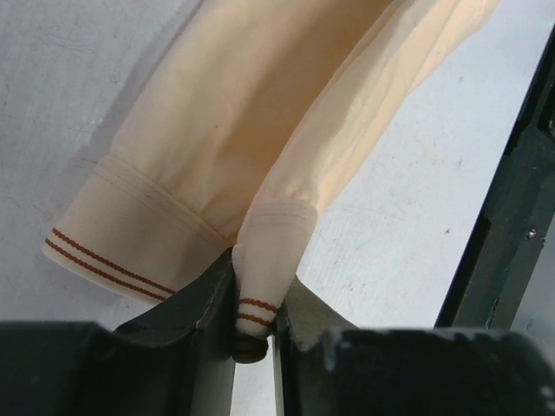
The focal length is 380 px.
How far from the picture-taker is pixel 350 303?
0.756ft

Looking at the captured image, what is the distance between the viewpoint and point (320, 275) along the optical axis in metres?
0.207

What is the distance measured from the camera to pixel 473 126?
0.868 feet

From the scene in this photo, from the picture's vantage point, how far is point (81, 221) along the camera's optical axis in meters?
0.125

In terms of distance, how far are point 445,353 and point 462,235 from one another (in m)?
0.293

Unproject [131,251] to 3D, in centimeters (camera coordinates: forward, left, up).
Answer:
(13.8, 5.4, -1.6)

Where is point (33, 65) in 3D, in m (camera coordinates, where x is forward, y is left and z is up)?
(0.108, 0.072, 0.042)

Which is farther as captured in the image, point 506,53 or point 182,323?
point 506,53

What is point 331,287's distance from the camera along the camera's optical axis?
216mm

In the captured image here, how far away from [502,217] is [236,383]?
27.6cm

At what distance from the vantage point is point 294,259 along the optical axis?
0.368 ft

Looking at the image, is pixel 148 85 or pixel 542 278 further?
pixel 542 278

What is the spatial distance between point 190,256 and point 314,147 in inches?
2.68

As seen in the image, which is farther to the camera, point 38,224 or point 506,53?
point 506,53

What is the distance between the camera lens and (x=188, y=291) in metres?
0.094

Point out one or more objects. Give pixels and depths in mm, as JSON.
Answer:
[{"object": "waistband", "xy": [258, 300], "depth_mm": 106}, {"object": "cream fabric", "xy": [250, 112], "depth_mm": 157}]

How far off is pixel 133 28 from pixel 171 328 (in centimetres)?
10.1

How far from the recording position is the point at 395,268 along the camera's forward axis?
0.250 metres
